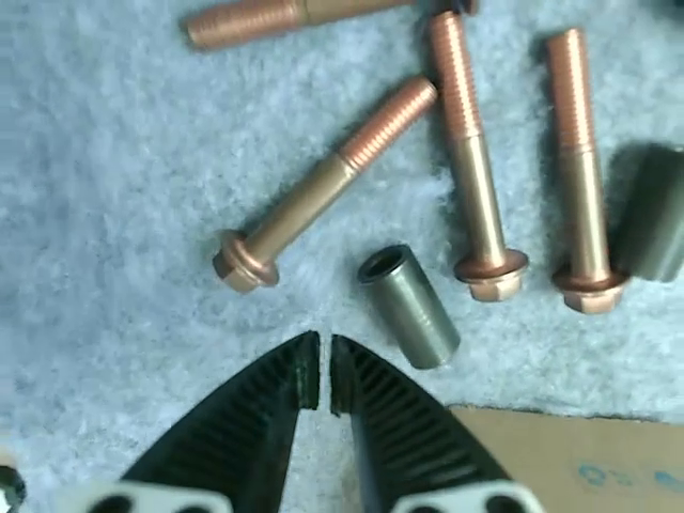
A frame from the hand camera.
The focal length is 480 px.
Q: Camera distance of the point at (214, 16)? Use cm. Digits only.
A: 11.2
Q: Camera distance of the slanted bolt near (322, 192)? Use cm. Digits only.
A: 12.6
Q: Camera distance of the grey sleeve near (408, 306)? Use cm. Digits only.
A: 13.3
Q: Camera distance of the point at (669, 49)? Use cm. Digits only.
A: 12.1
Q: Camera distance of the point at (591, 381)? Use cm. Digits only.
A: 16.2
